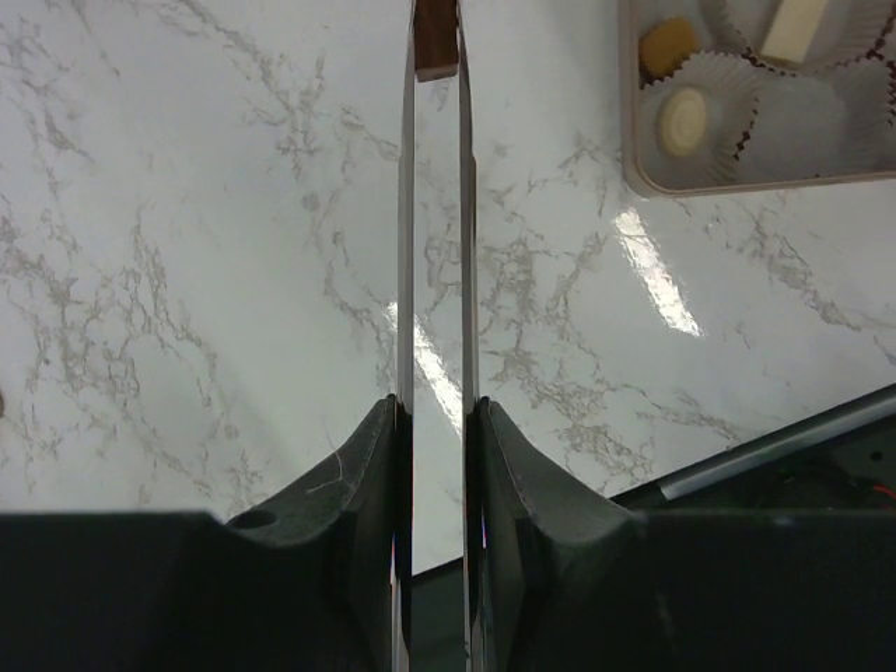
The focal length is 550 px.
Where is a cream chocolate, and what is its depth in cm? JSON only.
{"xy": [686, 119], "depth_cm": 30.5}
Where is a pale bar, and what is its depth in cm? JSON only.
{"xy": [794, 24], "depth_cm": 28.4}
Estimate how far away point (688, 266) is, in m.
0.34
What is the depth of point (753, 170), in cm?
31.1
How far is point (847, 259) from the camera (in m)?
0.32
